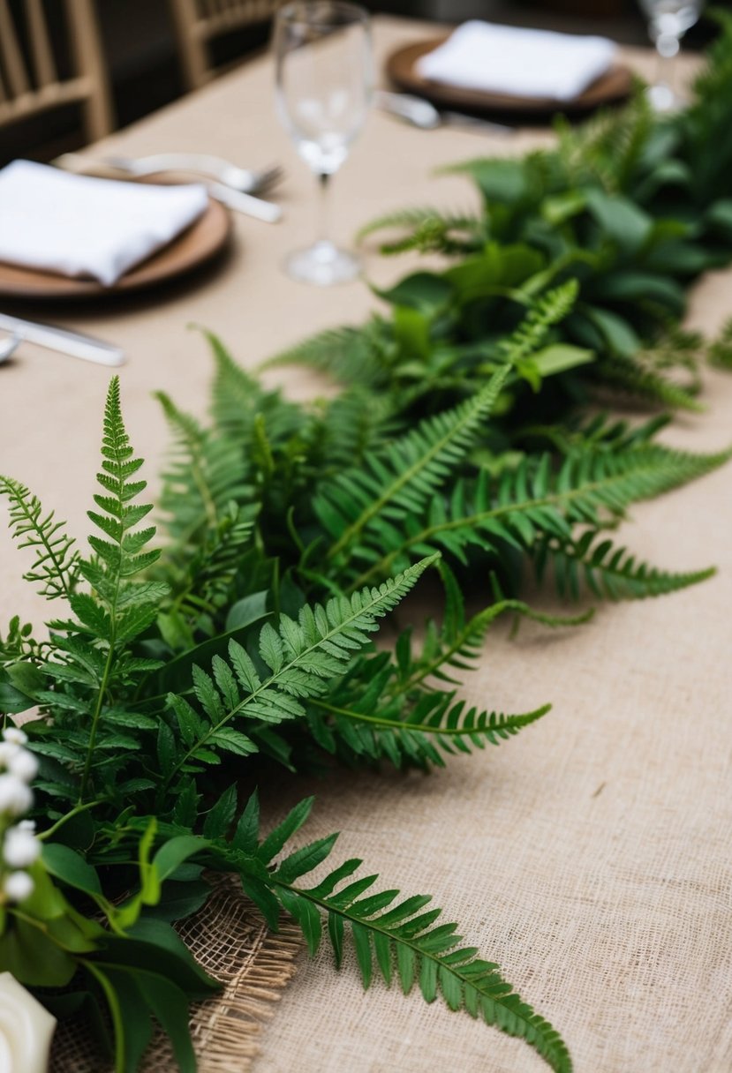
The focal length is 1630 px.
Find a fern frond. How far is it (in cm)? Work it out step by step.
Pixel: (284, 681)
Endpoints: (160, 759), (431, 559)
Size in pixels = sqrt((431 - 160)**2 + (759 - 559)**2) = 337 px
True size ~ 18.6 cm
Depth = focal length * true size / size in pixels = 1630 * 18.6 / 337 = 90.0 cm
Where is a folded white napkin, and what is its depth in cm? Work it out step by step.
Pixel: (517, 61)
Endpoints: (421, 59), (610, 63)
Size in pixels = sqrt((610 - 421)**2 + (63 - 59)**2) = 189 px
True size ~ 19.2 cm
Depth = focal length * true size / size in pixels = 1630 * 19.2 / 189 = 165.6 cm
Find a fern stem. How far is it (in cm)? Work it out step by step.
Pixel: (509, 508)
Endpoints: (348, 589), (728, 451)
Size in pixels = sqrt((728 - 348)**2 + (589 - 451)**2) = 404 px
True size ~ 25.7 cm
Depth = focal length * true size / size in pixels = 1630 * 25.7 / 404 = 103.7 cm
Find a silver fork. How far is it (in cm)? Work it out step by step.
Pixel: (203, 168)
Endpoints: (104, 159), (280, 178)
Size in pixels = sqrt((280 - 104)**2 + (178 - 159)**2) = 177 px
True size ~ 16.2 cm
Depth = focal length * true size / size in pixels = 1630 * 16.2 / 177 = 149.2 cm
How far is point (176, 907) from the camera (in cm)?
88.9
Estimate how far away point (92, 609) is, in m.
0.886
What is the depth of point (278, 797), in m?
0.968
